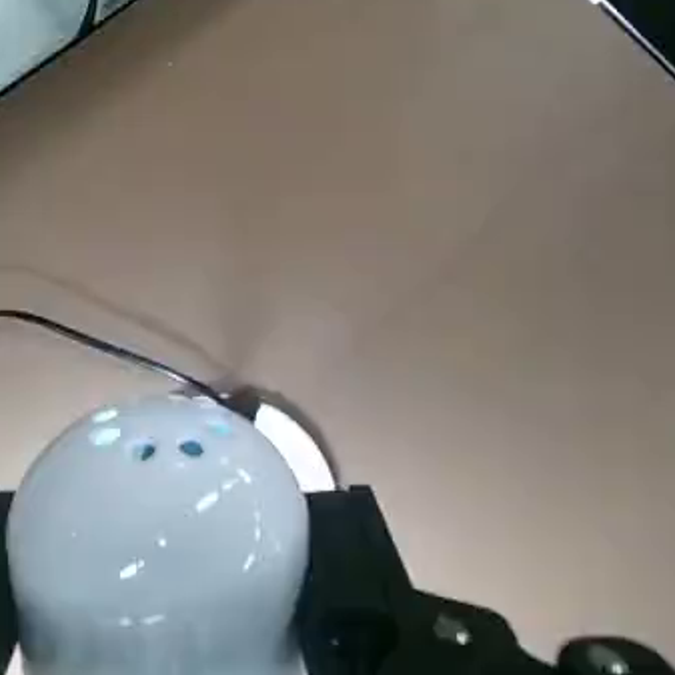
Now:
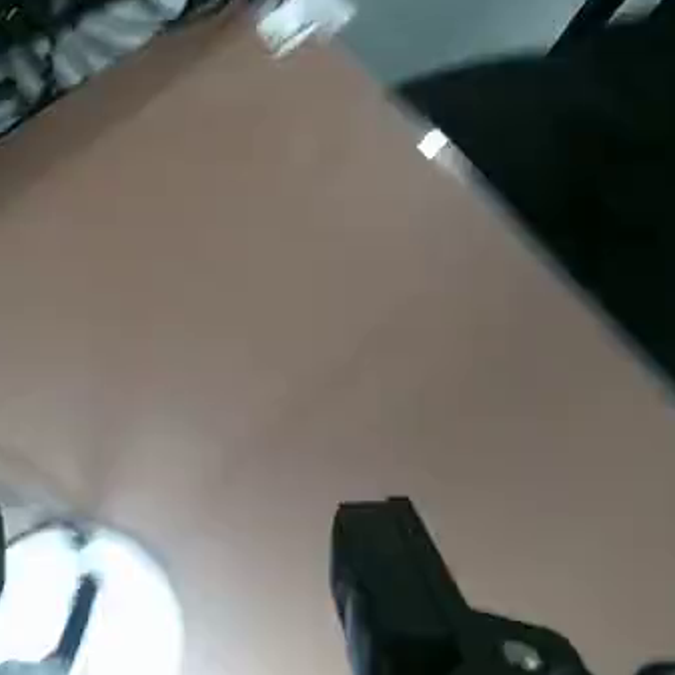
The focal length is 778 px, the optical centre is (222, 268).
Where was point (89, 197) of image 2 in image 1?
[223, 69]
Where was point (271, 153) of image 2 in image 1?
[420, 15]
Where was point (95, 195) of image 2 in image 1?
[230, 67]
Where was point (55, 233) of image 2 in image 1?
[189, 109]
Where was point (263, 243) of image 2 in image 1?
[416, 115]
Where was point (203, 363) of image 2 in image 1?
[355, 245]
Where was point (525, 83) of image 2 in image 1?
out of view
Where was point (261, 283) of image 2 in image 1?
[415, 158]
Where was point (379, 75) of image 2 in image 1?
out of view
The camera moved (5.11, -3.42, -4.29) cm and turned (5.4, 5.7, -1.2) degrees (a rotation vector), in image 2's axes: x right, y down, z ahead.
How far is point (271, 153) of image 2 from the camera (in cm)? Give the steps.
Same point in image 1: (420, 15)
Lens distortion: small
With the camera's turn undone = (420, 15) rotated by (-5.4, -5.7, 1.2) degrees = (340, 101)
Shift in x = 340 - 271 = 69 px
Pixels from centre = 340 - 222 = 118 px
Depth = (focal length × move right - pixels from centre × move ahead) / shift = (778 × 5.11 - 118 × (-4.29)) / 69 = (3975.58 - (-506.22)) / 69 = 4481.8 / 69 = 65.0 cm
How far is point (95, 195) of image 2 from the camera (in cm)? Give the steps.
Same point in image 1: (230, 67)
Lens distortion: small
With the camera's turn undone = (230, 67) rotated by (-5.4, -5.7, 1.2) degrees = (156, 142)
Shift in x = 156 - 95 = 61 px
Pixels from centre = 156 - 222 = -66 px
Depth = (focal length × move right - pixels from centre × move ahead) / shift = (778 × 5.11 - (-66) × (-4.29)) / 61 = (3975.58 - 283.14) / 61 = 3692.44 / 61 = 60.5 cm
